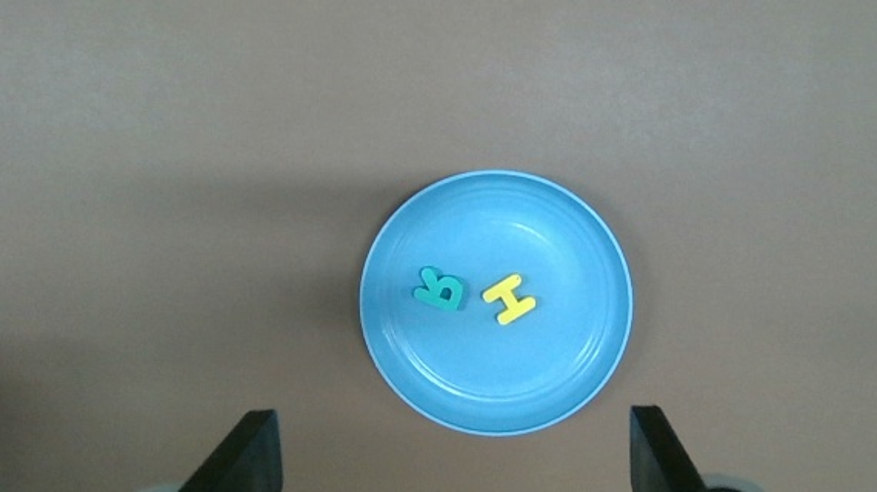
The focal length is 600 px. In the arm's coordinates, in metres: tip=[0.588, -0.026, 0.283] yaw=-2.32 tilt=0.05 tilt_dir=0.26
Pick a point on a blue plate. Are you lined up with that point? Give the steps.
Blue plate: pixel (593, 374)
Where the gripper would land: (494, 246)
Gap right in the picture ≈ 0.072 m
Gap up in the picture ≈ -0.095 m
Picture right, in the arm's axes = (cos(yaw), sin(yaw)) = (cos(-2.32), sin(-2.32)) = (-0.681, -0.732)
Picture up, in the arm's axes = (-sin(yaw), cos(yaw)) = (0.732, -0.681)
Move = gap right × picture right + gap up × picture up = 0.072 × (-0.681, -0.732) + (-0.095) × (0.732, -0.681) = (-0.119, 0.012) m
Target = tip + move = (0.588, -0.026) + (-0.119, 0.012) = (0.469, -0.014) m
Distance to move = √((-0.119)² + 0.012²) = 0.120 m
Lined up (within 0.02 m)? 0.120 ≥ 0.02, so no
